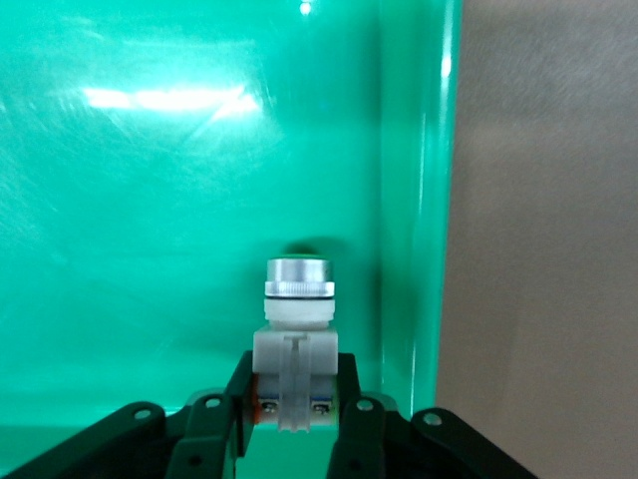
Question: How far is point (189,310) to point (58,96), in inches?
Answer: roughly 4in

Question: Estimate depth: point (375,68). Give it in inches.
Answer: roughly 5in

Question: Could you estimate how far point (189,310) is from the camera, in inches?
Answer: roughly 7in

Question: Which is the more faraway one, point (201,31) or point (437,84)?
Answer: point (201,31)

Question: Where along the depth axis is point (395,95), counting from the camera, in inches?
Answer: roughly 5in

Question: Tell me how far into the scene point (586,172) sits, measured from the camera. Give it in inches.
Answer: roughly 6in

